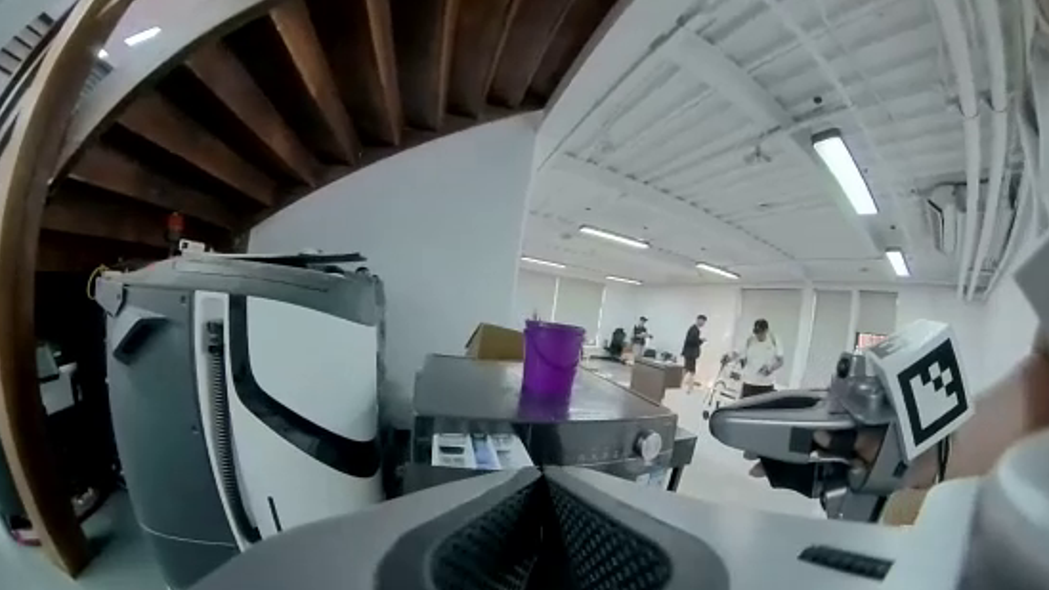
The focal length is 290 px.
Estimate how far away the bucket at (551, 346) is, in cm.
72.5
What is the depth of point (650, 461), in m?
0.600
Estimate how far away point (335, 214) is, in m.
1.476
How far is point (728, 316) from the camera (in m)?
5.136
